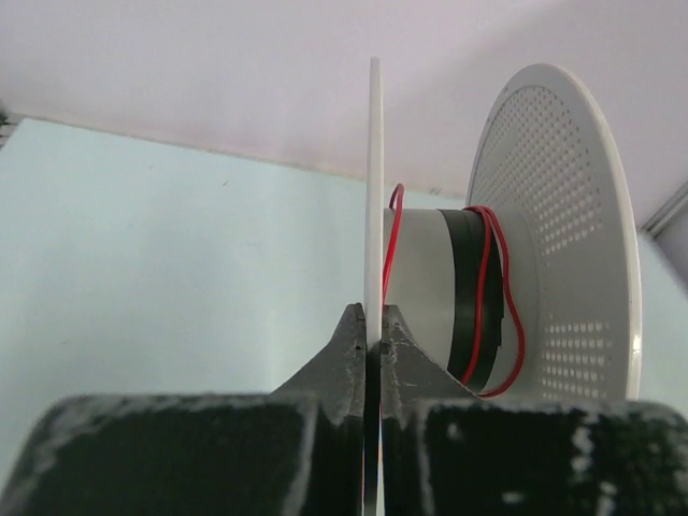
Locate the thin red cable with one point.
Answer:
[477, 323]

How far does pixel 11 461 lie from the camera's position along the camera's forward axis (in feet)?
1.245

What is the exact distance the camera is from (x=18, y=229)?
525 mm

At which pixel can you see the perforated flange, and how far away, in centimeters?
[567,215], 13.7 centimeters

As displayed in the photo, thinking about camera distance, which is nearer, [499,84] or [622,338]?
[622,338]

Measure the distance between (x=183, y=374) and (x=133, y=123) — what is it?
0.403 meters

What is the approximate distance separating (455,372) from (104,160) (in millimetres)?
609

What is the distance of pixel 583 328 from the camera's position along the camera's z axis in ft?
0.416

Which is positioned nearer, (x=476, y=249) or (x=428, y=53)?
(x=476, y=249)

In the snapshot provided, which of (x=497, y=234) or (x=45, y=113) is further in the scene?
(x=45, y=113)

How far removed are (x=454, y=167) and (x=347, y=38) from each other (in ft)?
0.936

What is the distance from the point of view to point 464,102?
27.48 inches

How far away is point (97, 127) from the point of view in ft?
2.245

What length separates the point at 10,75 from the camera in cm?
62.5

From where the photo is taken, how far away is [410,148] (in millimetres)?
751

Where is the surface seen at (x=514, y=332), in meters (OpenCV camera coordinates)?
(0.061, 0.027, 0.161)

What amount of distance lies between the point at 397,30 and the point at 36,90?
48.5cm

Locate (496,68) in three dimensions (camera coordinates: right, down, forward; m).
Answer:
(0.224, -0.279, 0.661)

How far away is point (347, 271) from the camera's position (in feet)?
2.023
